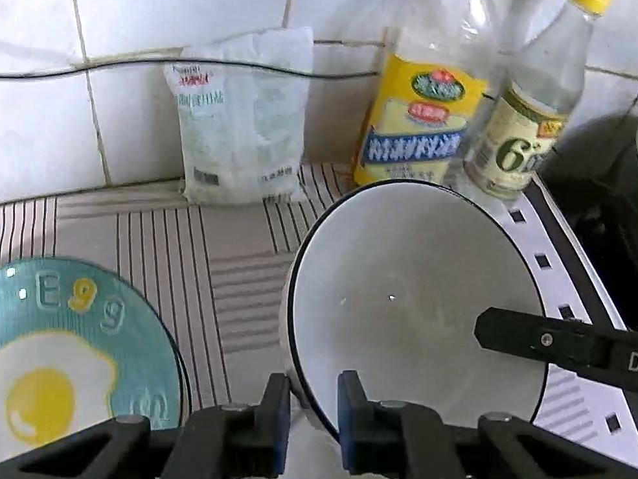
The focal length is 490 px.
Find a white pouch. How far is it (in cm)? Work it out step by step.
Location: (241, 120)
Edge pixels: (179, 123), (304, 112)
Apparent size = sqrt((304 - 179)^2 + (123 - 112)^2) = 125 px
Real size ≈ 9.0 cm
Distance from the camera = focal length * real size / apparent size = 490 * 9.0 / 125 = 35.3 cm
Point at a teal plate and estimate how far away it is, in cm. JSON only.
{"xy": [43, 349], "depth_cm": 28.9}
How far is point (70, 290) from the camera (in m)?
0.303
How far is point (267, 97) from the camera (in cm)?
32.5
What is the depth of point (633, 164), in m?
0.415
